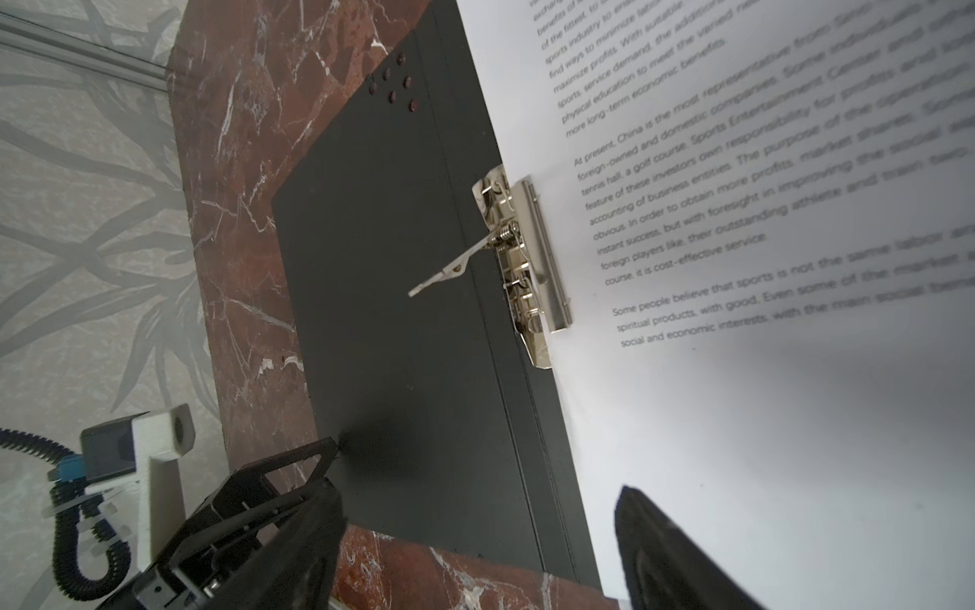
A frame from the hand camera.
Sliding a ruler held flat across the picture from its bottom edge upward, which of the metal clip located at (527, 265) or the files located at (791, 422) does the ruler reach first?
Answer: the files
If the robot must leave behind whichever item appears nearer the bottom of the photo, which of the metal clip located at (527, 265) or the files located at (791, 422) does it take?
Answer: the metal clip
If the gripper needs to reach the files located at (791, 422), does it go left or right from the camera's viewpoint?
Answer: right
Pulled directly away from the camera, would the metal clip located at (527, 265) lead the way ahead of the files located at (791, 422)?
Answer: yes
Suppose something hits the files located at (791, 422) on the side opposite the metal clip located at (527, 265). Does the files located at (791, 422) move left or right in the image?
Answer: left
